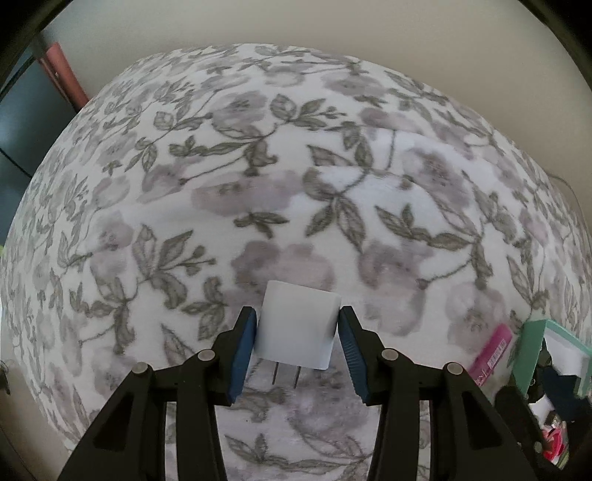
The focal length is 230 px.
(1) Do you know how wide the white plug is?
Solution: 1.6 inches
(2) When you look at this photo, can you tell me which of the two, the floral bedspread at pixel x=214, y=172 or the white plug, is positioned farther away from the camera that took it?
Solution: the floral bedspread
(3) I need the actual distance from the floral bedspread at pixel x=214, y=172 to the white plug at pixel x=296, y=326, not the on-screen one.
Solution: 5.6 inches
